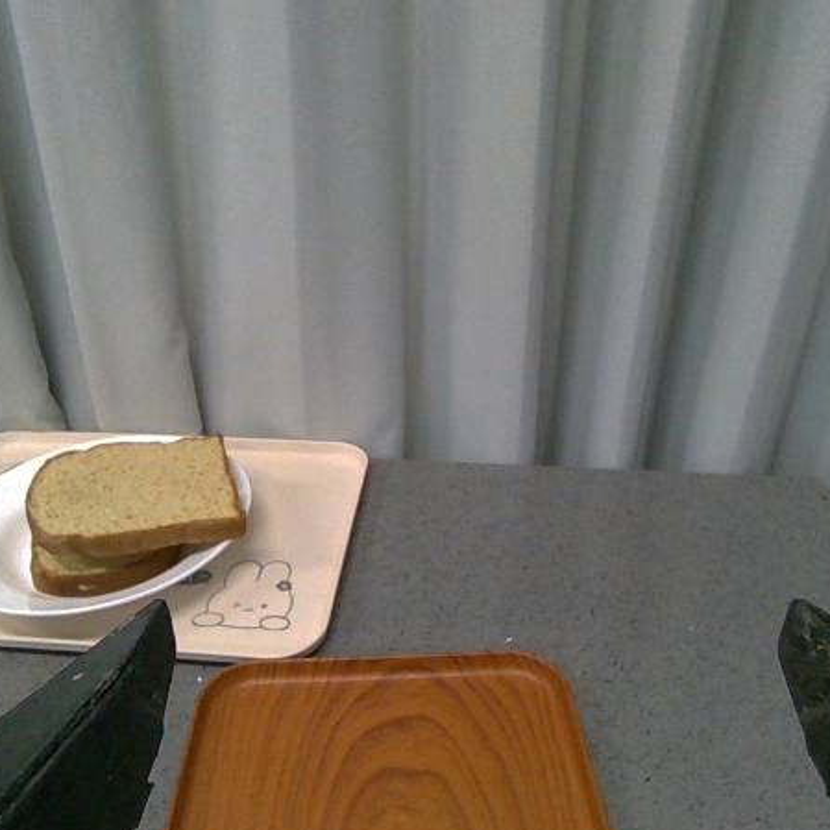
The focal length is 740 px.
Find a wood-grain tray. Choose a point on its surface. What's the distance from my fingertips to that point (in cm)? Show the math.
Where the fingertips would meet: at (459, 618), depth ≈ 10.0 cm
Wood-grain tray: at (435, 768), depth ≈ 40.0 cm
Forward = object depth - fingertip depth = 40.0 - 10.0 = 30.0 cm
Right of the fingertips ≈ 1.0 cm
Down from the fingertips ≈ 14.9 cm
Straight-line distance = sqrt(forward^2 + right^2 + down^2) = sqrt(30.0^2 + 1.0^2 + 14.9^2) = 33.5 cm
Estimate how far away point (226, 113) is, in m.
0.54
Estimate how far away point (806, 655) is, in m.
0.09
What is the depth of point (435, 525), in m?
0.60
